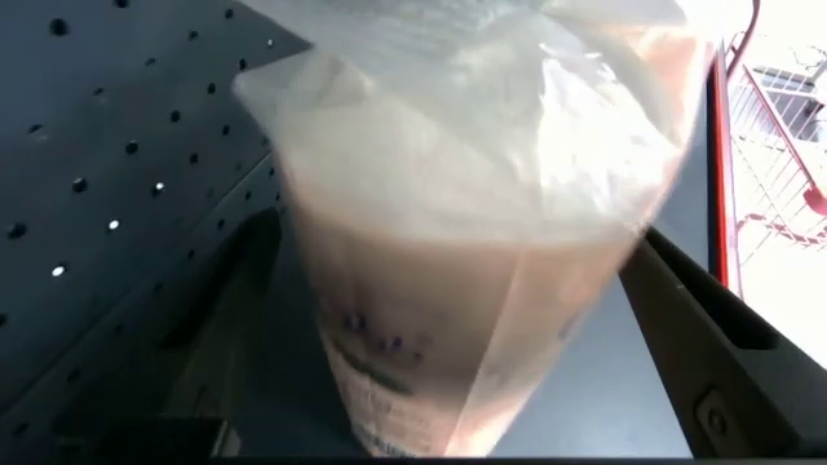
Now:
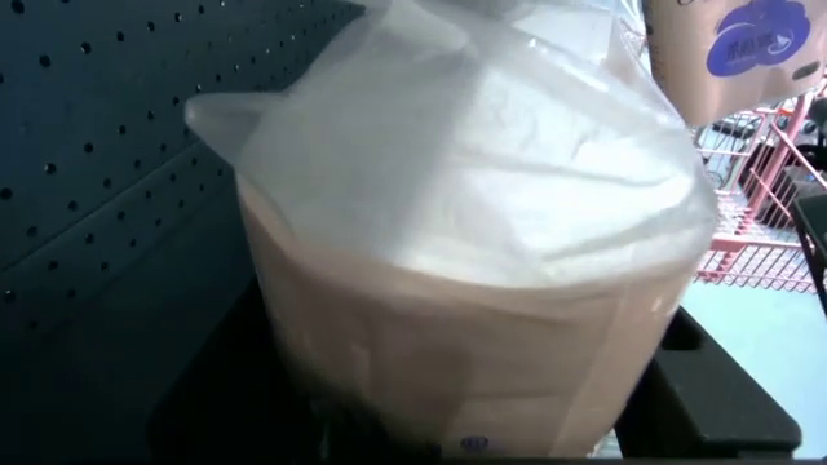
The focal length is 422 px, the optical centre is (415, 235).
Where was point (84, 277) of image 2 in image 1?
[264, 207]
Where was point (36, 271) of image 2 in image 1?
[235, 202]
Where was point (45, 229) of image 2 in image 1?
[242, 162]
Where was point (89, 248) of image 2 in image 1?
[269, 180]
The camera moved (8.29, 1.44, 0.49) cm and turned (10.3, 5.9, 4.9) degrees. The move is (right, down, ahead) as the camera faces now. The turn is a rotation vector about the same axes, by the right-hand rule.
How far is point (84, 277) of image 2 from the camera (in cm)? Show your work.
Same point in image 1: (264, 207)
Lens distortion: small
Without the rotation = (264, 207) rotated by (-10.3, -5.9, -4.9) degrees = (213, 299)
Disparity in x = 213 - 84 = 129 px
Pixels from centre = 213 - 415 = -202 px
Depth = (focal length · move right - pixels from centre · move ahead) / disparity = (422 · 8.29 - (-202) · 0.49) / 129 = (3498.38 - (-98.98)) / 129 = 3597.36 / 129 = 27.9 cm
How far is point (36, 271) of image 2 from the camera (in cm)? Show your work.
Same point in image 1: (235, 202)
Lens distortion: small
Without the rotation = (235, 202) rotated by (-10.3, -5.9, -4.9) degrees = (181, 297)
Disparity in x = 181 - 36 = 145 px
Pixels from centre = 181 - 415 = -234 px
Depth = (focal length · move right - pixels from centre · move ahead) / disparity = (422 · 8.29 - (-234) · 0.49) / 145 = (3498.38 - (-114.66)) / 145 = 3613.04 / 145 = 24.9 cm
